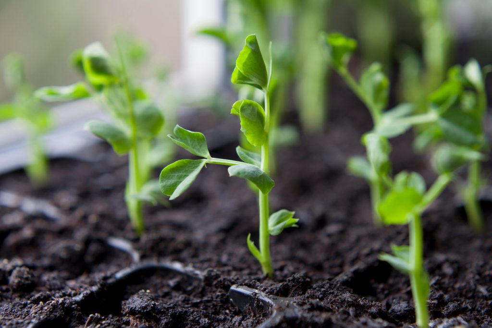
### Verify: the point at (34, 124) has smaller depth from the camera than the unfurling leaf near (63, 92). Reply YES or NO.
NO.

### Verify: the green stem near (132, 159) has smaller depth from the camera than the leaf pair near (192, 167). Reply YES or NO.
NO.

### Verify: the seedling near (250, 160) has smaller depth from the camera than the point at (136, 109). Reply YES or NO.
YES.

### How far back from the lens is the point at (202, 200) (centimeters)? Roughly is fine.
35 centimeters.

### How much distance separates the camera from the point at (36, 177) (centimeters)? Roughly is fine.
36 centimeters.

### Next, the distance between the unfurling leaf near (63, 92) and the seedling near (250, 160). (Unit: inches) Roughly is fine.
4 inches.

